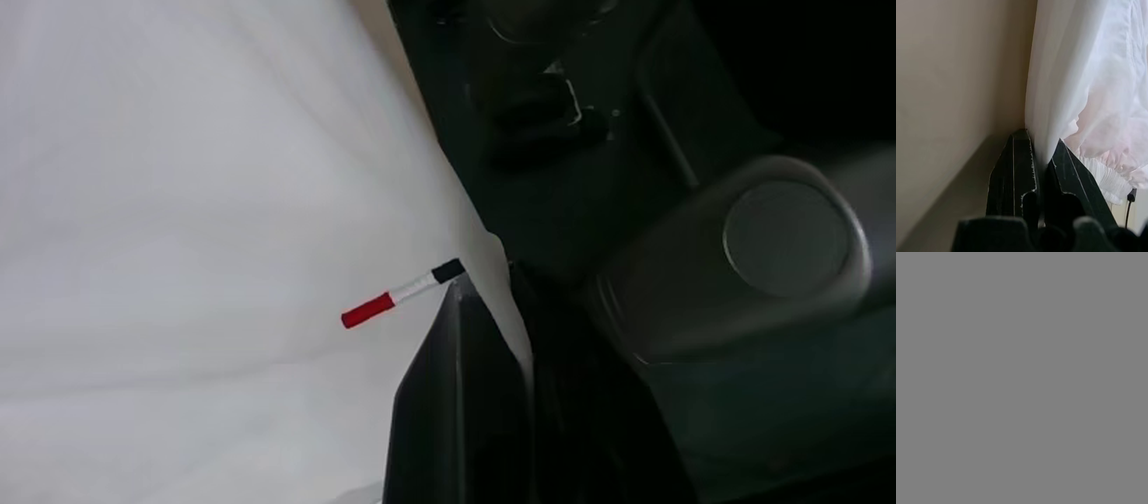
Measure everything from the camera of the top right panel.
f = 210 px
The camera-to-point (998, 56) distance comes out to 85 millimetres.
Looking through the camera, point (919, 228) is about 66 millimetres away.
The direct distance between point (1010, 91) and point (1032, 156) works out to 37 millimetres.
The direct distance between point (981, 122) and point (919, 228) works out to 43 millimetres.
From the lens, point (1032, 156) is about 67 millimetres away.
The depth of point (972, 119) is 79 millimetres.
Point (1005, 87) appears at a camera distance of 90 millimetres.
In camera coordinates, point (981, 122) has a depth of 82 millimetres.
